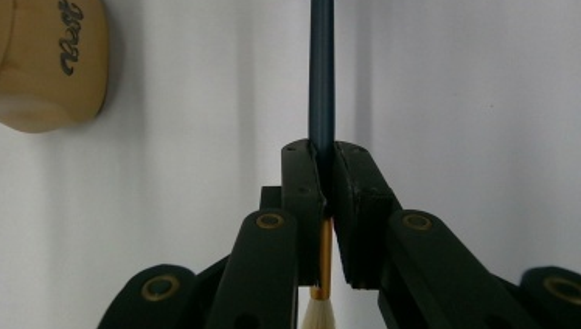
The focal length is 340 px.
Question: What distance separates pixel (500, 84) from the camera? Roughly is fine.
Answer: 158 mm

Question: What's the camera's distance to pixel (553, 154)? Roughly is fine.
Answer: 157 mm

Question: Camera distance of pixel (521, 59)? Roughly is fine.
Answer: 157 mm

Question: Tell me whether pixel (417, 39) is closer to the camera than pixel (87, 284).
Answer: yes

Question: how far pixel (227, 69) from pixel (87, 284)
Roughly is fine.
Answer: 143 mm

